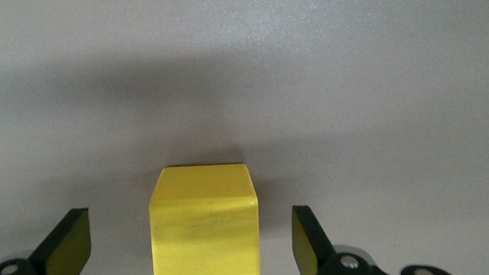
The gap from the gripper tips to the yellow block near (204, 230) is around 11mm.
